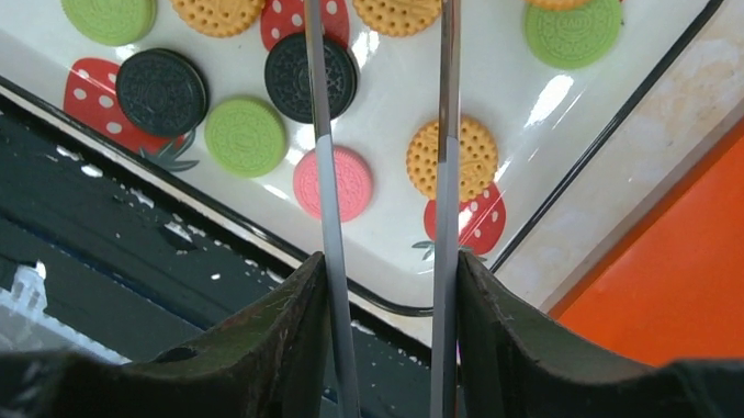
> If the tray seen at (552, 110) were pushed to the left in the image, would it end up nearer the photo's centre?
yes
> Rotate the picture 90 degrees clockwise: which edge, top or bottom, is the green cookie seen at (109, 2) now closer to?
top
> Suppose the planner flips the frame vertically. Which side, right or left, holds the green cookie?
left
